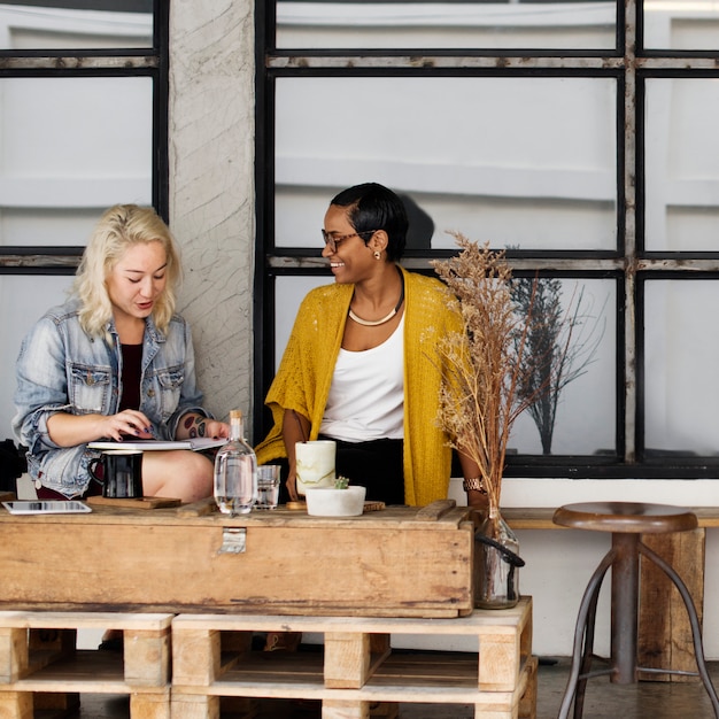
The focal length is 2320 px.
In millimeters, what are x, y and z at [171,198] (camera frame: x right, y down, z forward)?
(-680, -584, 8397)

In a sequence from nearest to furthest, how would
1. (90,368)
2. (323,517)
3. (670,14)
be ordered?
(323,517), (90,368), (670,14)

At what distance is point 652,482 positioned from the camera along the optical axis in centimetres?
833

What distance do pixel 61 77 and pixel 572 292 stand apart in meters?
2.08

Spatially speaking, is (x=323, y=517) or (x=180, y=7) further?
(x=180, y=7)

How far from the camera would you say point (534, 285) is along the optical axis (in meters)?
8.17

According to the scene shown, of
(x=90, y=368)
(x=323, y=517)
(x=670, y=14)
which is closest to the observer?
(x=323, y=517)

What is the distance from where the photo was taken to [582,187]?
846 centimetres

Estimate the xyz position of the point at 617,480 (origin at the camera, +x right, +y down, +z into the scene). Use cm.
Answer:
(92, 43, 832)

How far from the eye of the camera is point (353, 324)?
780 centimetres

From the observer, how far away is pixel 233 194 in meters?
8.35

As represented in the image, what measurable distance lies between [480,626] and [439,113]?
10.7ft

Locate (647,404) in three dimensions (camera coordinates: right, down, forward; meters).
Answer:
(1.05, 0.16, 8.43)

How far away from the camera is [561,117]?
8.46 m

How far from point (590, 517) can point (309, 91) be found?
285 centimetres

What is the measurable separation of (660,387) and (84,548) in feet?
10.1

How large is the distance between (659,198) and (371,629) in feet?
10.6

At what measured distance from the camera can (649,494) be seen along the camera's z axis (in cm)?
832

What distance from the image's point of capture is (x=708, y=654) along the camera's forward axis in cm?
835

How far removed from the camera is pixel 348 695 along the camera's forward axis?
563 cm

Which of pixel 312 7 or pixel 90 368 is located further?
pixel 312 7

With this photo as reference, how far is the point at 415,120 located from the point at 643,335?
115 cm
